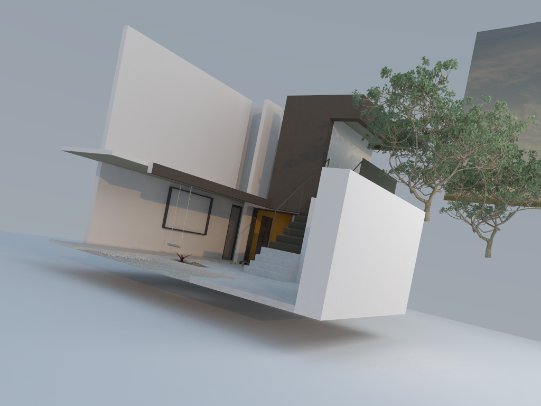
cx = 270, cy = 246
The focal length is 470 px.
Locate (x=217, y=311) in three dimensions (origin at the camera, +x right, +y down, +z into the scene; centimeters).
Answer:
(-112, 137, 992)

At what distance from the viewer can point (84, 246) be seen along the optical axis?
37.2 feet

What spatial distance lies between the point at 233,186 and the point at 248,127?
2.59 meters

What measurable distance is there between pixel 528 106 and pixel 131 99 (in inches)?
739

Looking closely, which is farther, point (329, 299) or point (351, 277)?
point (351, 277)

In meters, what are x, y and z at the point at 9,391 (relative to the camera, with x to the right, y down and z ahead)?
(-2.24, 1.24, 4.01)

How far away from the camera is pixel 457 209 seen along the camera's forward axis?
17.6 meters

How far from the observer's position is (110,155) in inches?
409

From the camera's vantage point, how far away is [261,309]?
11412mm

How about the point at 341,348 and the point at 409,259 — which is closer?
the point at 341,348

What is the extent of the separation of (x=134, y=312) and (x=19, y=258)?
574cm

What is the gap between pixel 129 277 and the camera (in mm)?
12443

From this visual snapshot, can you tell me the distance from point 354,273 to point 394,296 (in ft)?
7.77

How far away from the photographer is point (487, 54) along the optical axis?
23769mm

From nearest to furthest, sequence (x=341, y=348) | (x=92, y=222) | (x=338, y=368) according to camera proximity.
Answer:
1. (x=338, y=368)
2. (x=341, y=348)
3. (x=92, y=222)

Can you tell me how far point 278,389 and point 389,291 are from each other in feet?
15.4

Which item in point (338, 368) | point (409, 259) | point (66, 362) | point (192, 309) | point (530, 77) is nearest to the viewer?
point (66, 362)

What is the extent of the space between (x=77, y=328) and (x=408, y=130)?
9826mm

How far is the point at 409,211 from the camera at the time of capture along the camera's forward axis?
382 inches

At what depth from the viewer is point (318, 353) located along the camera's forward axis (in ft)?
25.5

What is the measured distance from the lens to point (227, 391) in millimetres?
5079

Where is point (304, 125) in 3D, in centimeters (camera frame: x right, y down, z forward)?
(109, -389, 1493)

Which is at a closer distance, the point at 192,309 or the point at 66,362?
the point at 66,362
